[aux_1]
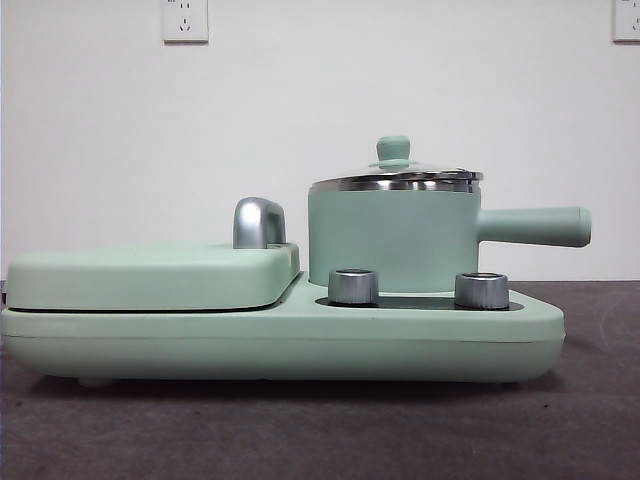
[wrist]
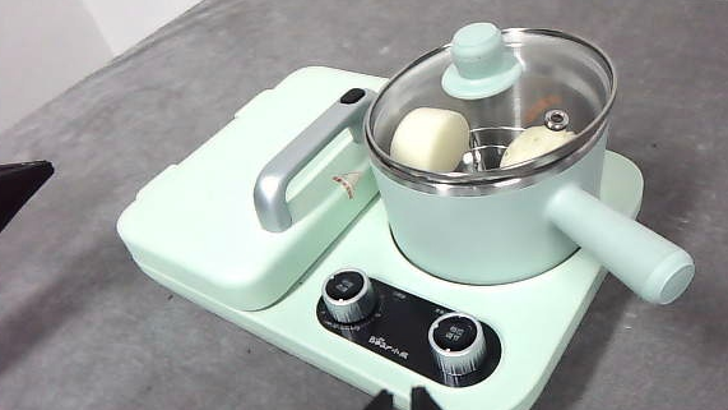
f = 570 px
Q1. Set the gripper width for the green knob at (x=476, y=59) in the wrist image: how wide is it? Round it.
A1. 4 cm

